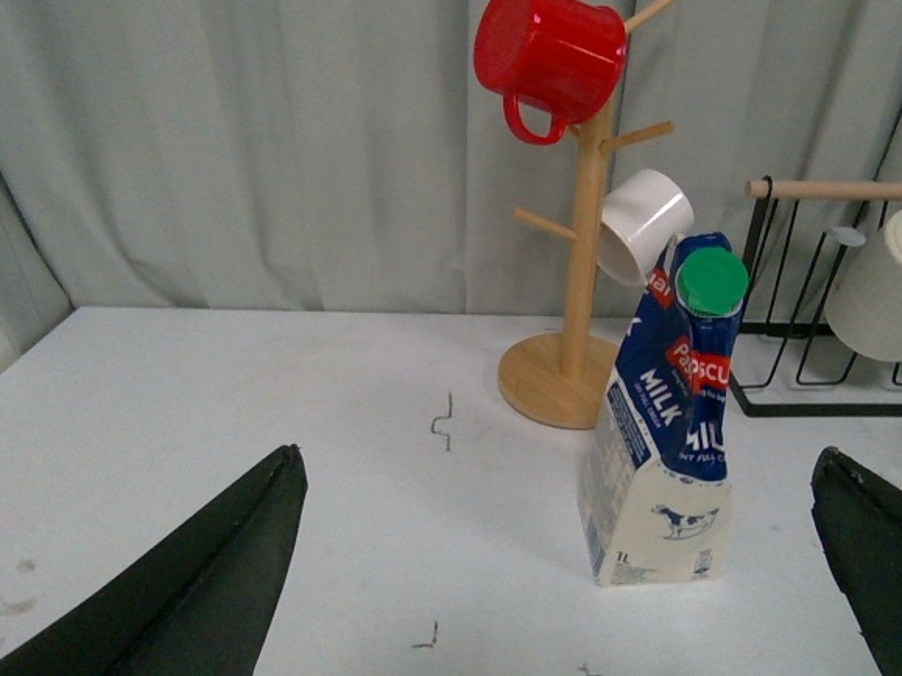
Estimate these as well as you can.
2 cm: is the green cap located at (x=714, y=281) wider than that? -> yes
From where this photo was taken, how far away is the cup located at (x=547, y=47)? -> About 35.7 cm.
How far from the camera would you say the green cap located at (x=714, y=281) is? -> Estimated at 28.1 cm.
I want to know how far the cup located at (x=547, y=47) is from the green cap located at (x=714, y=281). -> The distance is about 17.3 cm.
